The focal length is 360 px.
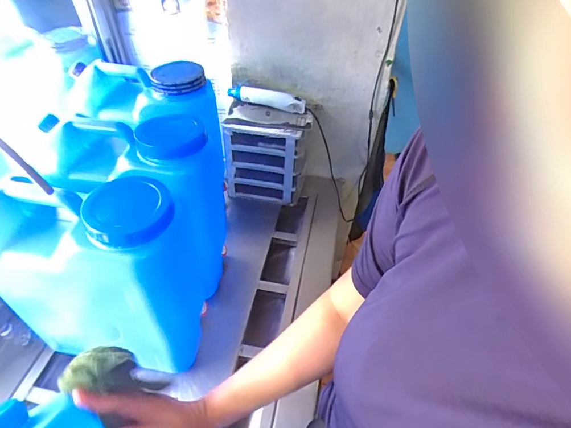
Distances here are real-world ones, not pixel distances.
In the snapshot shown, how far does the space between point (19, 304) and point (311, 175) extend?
2.557 feet

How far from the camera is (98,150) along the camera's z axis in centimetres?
66.6

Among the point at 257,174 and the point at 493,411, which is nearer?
the point at 493,411

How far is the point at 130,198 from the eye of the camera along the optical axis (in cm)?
52.3

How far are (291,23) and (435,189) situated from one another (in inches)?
31.04

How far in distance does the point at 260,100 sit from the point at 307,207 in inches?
13.52

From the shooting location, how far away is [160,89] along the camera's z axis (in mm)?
759

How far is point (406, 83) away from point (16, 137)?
4.487ft

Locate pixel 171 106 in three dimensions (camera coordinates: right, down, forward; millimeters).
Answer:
(-243, -230, 770)

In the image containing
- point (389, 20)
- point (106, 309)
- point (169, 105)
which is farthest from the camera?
point (389, 20)

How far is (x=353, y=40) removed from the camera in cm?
87.2

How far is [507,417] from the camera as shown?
0.171 m

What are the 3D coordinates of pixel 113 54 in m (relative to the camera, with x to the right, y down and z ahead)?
(-0.500, -0.462, 1.049)

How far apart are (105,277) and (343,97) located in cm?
73.5

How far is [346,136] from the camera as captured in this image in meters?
1.049

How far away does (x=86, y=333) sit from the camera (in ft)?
2.098

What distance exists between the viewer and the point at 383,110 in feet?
3.318

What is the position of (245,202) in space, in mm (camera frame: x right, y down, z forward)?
(-121, -36, 1100)

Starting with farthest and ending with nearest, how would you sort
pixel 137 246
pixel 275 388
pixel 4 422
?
pixel 137 246 → pixel 275 388 → pixel 4 422

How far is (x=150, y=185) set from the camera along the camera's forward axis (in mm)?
536

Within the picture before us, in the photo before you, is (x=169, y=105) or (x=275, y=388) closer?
(x=275, y=388)

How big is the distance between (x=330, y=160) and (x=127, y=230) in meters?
0.732

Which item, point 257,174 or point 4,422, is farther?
point 257,174
